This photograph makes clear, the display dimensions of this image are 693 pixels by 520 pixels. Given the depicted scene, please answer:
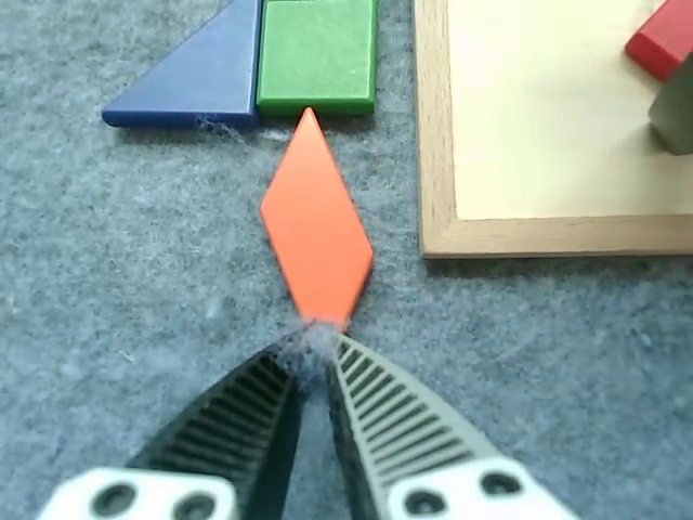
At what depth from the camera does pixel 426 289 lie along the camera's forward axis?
5.43 inches

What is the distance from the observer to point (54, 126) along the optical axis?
6.03 inches

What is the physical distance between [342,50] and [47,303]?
113mm

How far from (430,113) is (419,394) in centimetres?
8.7

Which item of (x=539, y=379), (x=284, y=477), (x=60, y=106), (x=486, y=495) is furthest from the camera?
(x=60, y=106)

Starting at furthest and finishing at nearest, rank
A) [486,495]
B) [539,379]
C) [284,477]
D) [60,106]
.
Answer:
[60,106] > [539,379] > [284,477] > [486,495]

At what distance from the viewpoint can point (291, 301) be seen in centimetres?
13.9

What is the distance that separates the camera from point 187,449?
0.087m

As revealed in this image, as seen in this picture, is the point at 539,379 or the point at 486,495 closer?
the point at 486,495

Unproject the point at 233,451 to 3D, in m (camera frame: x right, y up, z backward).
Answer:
(-0.021, -0.034, -0.089)

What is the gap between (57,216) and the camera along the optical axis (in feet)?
0.485

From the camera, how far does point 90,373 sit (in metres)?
0.139

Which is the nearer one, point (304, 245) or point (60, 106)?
point (304, 245)

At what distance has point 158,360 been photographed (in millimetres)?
139

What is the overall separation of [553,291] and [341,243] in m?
0.060

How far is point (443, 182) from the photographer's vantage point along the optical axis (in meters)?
0.143

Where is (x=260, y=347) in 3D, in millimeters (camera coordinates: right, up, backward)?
(-24, -24, -138)

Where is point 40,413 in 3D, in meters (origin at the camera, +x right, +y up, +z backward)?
(-0.086, -0.043, -0.138)

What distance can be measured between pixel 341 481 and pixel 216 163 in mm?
97

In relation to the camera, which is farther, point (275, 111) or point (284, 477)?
point (275, 111)

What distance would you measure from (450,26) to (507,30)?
0.017 meters

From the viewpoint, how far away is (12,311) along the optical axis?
5.65 inches

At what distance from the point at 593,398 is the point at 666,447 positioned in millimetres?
22
